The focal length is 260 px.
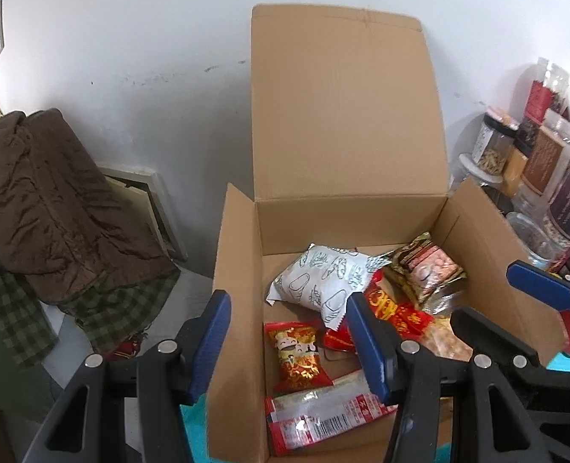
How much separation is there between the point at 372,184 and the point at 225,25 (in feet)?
1.151

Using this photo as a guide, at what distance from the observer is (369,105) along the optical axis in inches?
9.77

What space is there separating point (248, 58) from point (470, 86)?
0.352 m

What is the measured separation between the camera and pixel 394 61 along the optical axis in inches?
9.45

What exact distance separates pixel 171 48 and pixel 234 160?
277 millimetres

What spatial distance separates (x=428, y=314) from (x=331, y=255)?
12.0 cm

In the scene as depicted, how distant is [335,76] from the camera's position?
0.243m

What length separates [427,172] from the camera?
0.261 metres

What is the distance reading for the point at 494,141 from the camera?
26.1 cm

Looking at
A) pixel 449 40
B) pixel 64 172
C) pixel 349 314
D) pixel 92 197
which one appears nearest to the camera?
pixel 349 314

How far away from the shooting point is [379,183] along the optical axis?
26.1 centimetres

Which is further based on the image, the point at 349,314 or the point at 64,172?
the point at 64,172

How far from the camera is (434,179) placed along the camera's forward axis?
0.263m

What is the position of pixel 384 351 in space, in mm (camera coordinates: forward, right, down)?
(74, 32, 39)

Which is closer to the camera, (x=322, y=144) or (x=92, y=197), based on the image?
(x=322, y=144)

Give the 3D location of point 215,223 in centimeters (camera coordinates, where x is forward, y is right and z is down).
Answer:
(69.5, -18.9, -2.2)

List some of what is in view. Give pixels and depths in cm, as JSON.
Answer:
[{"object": "white pack", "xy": [322, 280], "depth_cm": 22.5}, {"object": "red-white pack", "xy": [321, 414], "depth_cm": 18.1}, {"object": "chair", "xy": [189, 292], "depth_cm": 60.2}, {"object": "open cardboard box", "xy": [240, 280], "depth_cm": 18.0}, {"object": "small red-yellow pack", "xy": [298, 355], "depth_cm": 20.5}, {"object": "dark cereal bag", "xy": [425, 270], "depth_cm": 24.0}]

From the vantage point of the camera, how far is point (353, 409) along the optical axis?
18.4 cm
